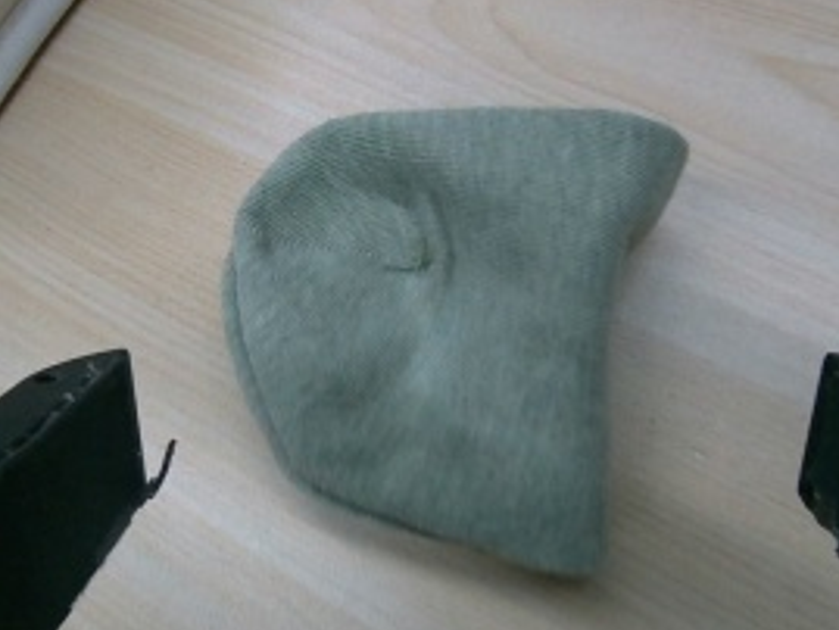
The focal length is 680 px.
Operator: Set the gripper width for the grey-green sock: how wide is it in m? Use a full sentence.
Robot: To fit around the grey-green sock, the fingers should spread 0.075 m.
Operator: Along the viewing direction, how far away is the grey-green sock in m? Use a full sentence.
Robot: From where the picture was taken, the grey-green sock is about 0.125 m away.
